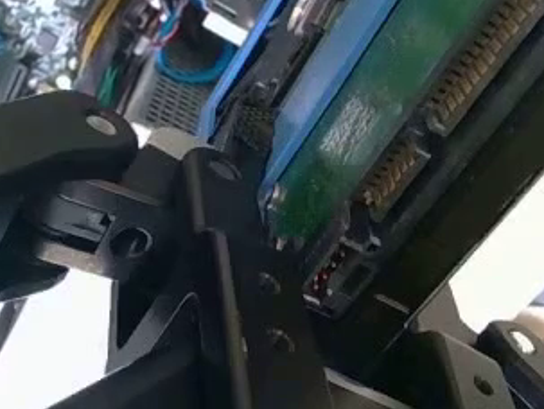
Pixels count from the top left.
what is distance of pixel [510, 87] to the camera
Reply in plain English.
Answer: Pixel [510, 87] is at a depth of 90 mm.
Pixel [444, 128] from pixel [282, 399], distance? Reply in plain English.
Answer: As the crow flies, pixel [444, 128] to pixel [282, 399] is 44 mm.
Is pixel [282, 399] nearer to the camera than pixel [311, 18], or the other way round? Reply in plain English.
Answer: The nearer to the camera, of pixel [311, 18] and pixel [282, 399], is pixel [282, 399].
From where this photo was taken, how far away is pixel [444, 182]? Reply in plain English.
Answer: Along the camera's viewing axis, pixel [444, 182] is 97 mm out.
